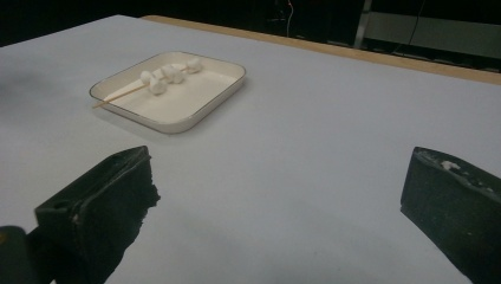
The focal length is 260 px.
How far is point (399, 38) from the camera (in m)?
1.483
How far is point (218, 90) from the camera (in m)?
0.325
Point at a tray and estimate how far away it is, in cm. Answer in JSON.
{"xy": [176, 126], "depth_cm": 25.1}
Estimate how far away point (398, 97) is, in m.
0.308
